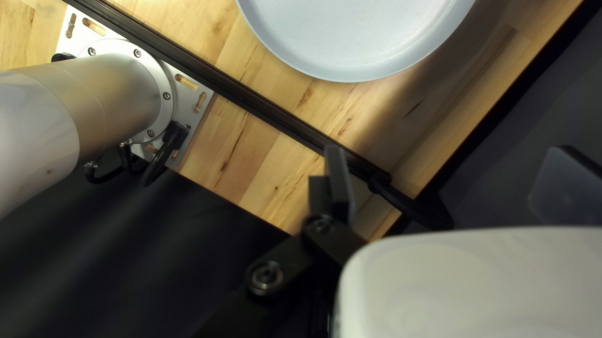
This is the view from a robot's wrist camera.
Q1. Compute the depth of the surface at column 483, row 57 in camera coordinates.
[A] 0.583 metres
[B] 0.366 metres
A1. [B]

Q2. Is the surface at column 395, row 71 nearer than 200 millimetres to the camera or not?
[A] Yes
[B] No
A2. [B]

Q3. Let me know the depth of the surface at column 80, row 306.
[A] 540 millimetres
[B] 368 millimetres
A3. [B]

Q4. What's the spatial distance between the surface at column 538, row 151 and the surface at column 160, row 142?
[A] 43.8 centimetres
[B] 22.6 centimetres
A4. [A]

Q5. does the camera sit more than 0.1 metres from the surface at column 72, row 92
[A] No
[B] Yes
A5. [B]

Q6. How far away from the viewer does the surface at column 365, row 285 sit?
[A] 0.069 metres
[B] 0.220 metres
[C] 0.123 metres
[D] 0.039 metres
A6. [A]

